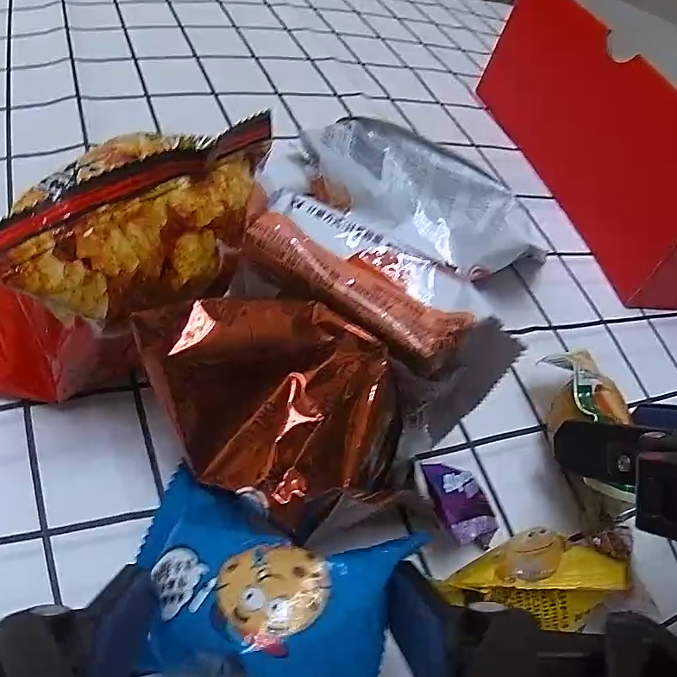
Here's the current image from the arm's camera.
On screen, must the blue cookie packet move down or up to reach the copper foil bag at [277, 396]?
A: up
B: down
A

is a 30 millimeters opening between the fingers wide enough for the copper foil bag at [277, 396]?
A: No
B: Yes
A

